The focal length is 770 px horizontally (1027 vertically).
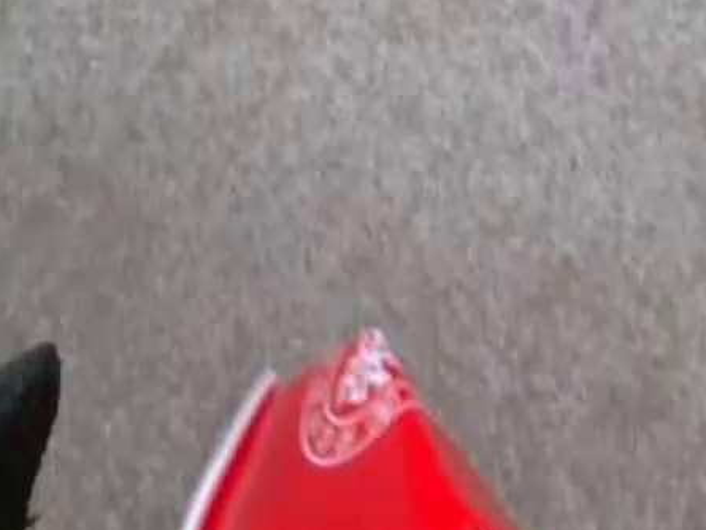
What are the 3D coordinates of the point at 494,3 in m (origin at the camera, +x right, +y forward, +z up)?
(0.049, 0.280, 0.068)

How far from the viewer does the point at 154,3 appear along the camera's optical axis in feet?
0.929

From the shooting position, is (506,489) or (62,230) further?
(62,230)

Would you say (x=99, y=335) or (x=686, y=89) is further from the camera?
(x=686, y=89)

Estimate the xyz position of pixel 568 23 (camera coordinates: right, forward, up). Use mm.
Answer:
(74, 274, 62)

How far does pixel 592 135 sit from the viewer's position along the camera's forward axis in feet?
0.817

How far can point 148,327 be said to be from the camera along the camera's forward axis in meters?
0.217

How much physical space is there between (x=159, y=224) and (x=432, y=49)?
0.103 metres

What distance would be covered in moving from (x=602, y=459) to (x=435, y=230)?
7.0 cm

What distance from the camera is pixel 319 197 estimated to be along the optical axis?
239 millimetres

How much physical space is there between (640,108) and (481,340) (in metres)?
0.088

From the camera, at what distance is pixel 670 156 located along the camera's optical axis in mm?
244

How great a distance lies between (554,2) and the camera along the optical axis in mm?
279

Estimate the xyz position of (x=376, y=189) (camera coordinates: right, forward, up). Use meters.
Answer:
(0.007, 0.240, 0.017)

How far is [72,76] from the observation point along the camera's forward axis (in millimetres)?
266

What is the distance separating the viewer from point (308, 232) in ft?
0.763

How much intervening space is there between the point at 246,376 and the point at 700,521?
0.119 m

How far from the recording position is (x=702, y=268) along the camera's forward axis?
0.731 ft

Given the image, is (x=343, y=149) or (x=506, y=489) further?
(x=343, y=149)
